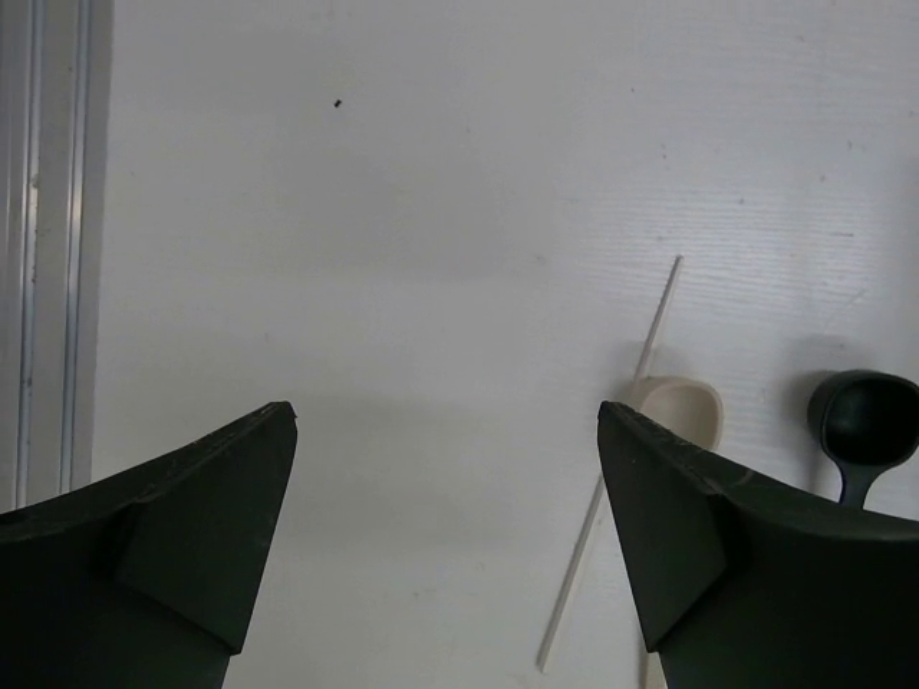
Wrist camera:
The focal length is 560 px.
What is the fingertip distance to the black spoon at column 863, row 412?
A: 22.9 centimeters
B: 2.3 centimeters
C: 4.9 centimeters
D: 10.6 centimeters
A
